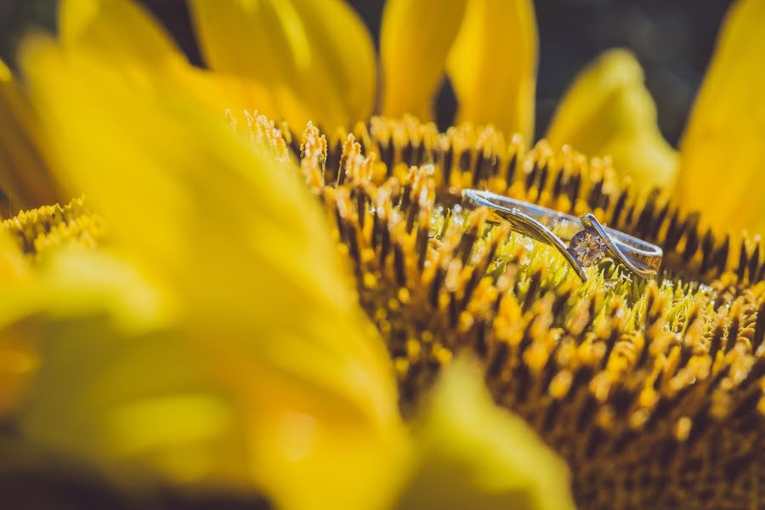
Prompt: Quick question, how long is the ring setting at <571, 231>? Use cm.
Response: Approx. 2.0cm.

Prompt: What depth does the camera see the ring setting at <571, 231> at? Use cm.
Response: Approx. 13.5cm.

